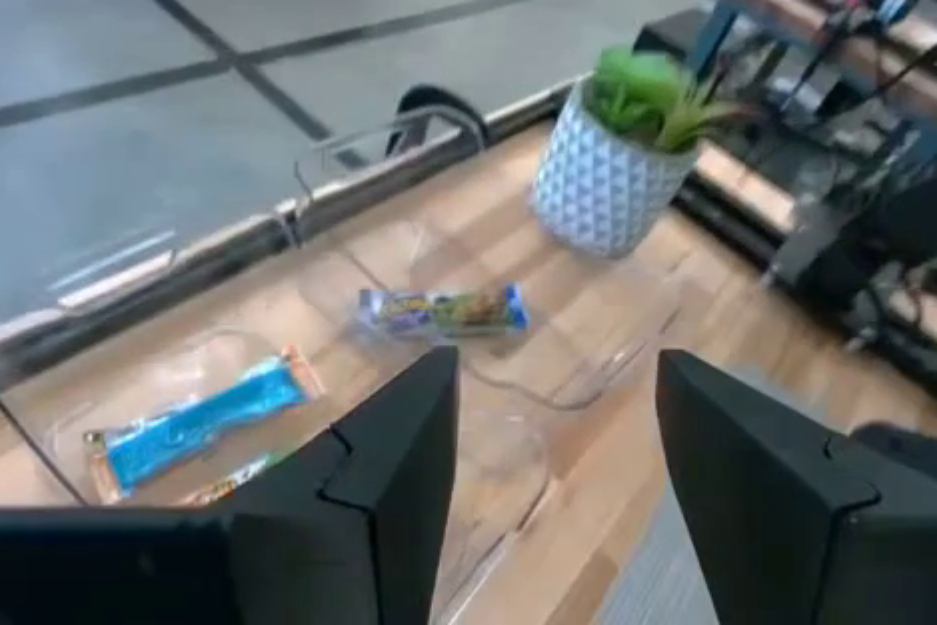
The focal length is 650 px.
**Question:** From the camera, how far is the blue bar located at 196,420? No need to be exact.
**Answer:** Around 38 cm.

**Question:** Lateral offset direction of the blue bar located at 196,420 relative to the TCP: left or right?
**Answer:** Left.

